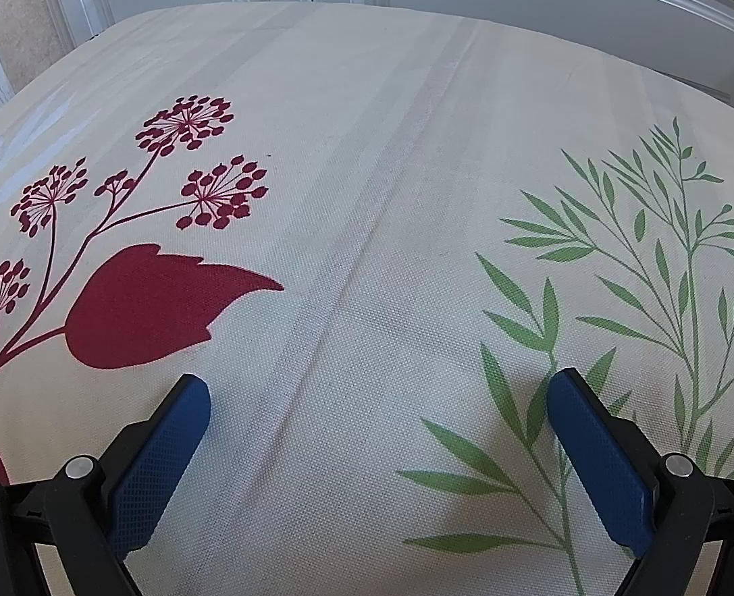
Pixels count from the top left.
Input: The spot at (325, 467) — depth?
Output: 0.101m.
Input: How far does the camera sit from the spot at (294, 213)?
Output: 0.148m.
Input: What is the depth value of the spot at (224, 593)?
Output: 0.083m.
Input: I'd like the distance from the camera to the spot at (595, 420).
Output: 0.080m.
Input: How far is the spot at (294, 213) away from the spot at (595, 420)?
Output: 0.119m.
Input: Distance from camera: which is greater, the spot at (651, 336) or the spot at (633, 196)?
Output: The spot at (633, 196).
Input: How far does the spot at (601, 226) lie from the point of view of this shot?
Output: 0.141m.
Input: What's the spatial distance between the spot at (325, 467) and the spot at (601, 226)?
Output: 0.131m.
